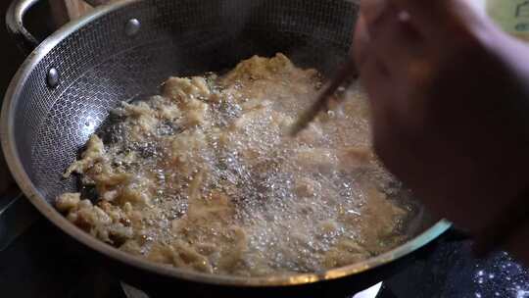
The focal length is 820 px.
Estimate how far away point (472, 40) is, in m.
0.387
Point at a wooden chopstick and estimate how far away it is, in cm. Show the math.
Position in the image: (325, 96)
Opposite edges: (290, 135), (355, 65)
Span in pixels = sqrt((355 - 290)^2 + (135 - 65)^2) = 96 px
Real span: about 6.0 cm
Depth = focal length * real span / span in pixels = 820 * 6.0 / 96 = 51.2 cm
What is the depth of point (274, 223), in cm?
58.3
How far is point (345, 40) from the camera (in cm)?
72.5
